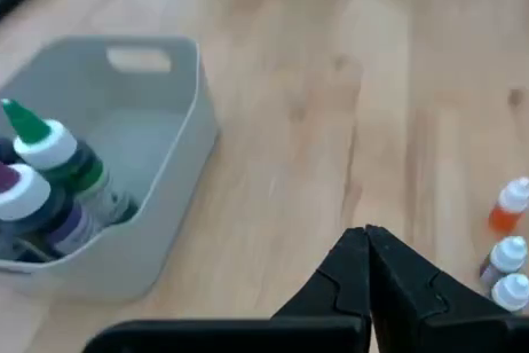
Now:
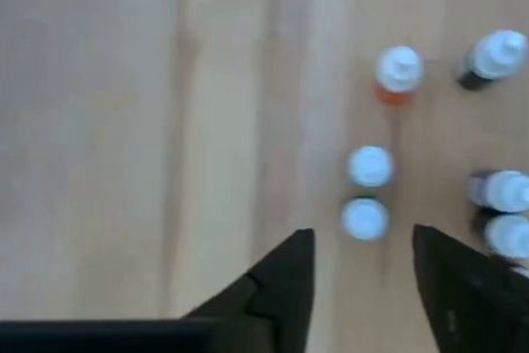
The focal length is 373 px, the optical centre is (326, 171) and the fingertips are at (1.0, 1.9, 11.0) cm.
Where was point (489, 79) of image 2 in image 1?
out of view
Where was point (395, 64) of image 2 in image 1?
[517, 186]
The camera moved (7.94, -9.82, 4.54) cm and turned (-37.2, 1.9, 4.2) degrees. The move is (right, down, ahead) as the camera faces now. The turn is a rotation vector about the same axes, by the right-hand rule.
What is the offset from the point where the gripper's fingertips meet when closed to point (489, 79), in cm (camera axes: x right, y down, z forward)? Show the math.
Same point in image 1: out of view, so can't triangulate
Depth ≈ 16.2 cm
Right of the camera = (x − centre x) × depth ÷ focal length = (489 − 326) × 16.2 ÷ 373 = 7.1 cm
Down from the camera = (y − centre y) × depth ÷ focal length = (79 − 171) × 16.2 ÷ 373 = -4.0 cm
From the fingertips = (right, down, depth) − fingertips = (7.1, -4.0, 16.2) − (1.0, 1.9, 11.0) = (6.1, -5.9, 5.2) cm
Would the fingertips close on that exact spot? no
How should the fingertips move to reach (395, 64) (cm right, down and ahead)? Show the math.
Same point in image 1: (517, 186)
Lens distortion: small
Without the rotation = (517, 186) rotated by (37.2, -1.9, -4.2) degrees = (534, -105)
Disparity in y = -105 − 64 = -169 px
Pixels from centre = -105 − 171 = -276 px
Depth = (focal length × move down − pixels from centre × move ahead) ÷ disparity = (373 × (-9.82) − (-276) × 4.54) ÷ (-169) = (-3662.86 − (-1253.04)) ÷ (-169) = -2409.82 ÷ (-169) = 14.3 cm
Right of the camera = (x − centre x) × depth ÷ focal length = (395 − 326) × 14.3 ÷ 373 = 2.6 cm
Down from the camera = (y − centre y) × depth ÷ focal length = (64 − 171) × 14.3 ÷ 373 = -4.1 cm
From the fingertips = (right, down, depth) − fingertips = (2.6, -4.1, 14.3) − (1.0, 1.9, 11.0) = (1.6, -6.0, 3.3) cm
Would the fingertips close on that exact spot? no
